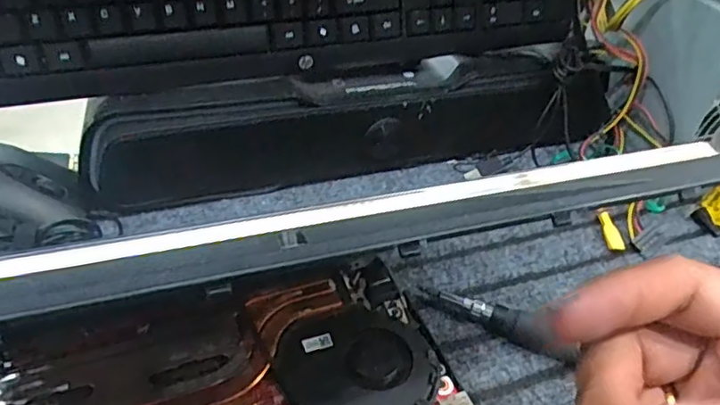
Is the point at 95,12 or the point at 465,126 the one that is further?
the point at 465,126

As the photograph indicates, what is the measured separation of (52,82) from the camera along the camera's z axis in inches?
14.30

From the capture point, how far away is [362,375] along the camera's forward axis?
0.320 metres

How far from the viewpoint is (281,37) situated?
401mm

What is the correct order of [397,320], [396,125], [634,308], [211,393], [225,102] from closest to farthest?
[634,308] < [211,393] < [397,320] < [225,102] < [396,125]

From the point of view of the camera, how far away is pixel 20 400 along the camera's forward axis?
0.289 metres

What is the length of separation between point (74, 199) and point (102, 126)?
0.059m

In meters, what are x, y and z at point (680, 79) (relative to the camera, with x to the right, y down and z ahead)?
(0.250, -0.096, 0.460)

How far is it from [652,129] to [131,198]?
41.2cm

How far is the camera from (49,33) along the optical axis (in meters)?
0.352

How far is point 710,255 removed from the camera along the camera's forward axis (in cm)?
43.8

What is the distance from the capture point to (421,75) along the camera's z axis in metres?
0.460

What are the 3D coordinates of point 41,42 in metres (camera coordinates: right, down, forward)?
(-0.191, -0.096, 0.353)

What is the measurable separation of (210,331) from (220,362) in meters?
0.021

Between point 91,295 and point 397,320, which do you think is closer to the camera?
point 91,295

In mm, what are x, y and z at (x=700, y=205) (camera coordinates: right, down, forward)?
(275, 3, 476)

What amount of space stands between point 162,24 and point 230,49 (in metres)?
0.045

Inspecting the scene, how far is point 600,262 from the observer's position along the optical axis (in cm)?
42.9

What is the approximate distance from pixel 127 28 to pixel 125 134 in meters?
0.069

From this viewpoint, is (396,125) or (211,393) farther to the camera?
(396,125)

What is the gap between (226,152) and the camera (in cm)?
42.8

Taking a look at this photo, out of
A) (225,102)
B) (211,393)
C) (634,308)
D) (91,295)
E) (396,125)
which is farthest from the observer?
(396,125)

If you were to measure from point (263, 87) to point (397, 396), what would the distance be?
225mm
